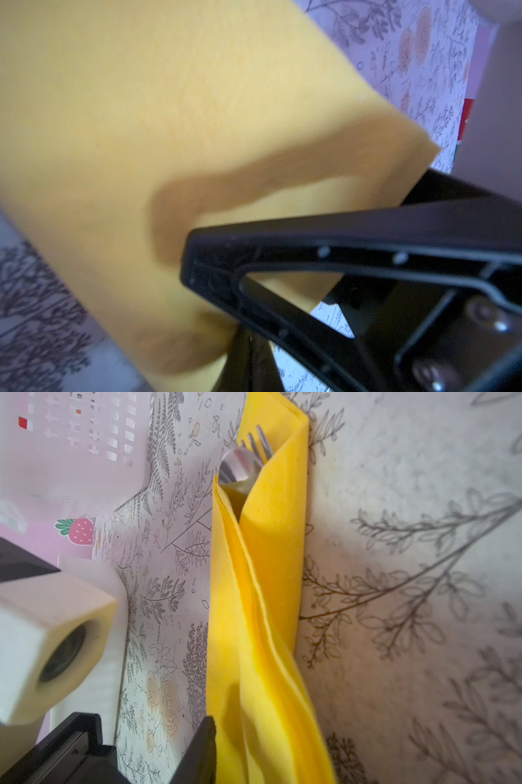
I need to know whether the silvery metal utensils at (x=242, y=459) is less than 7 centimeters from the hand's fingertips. No.
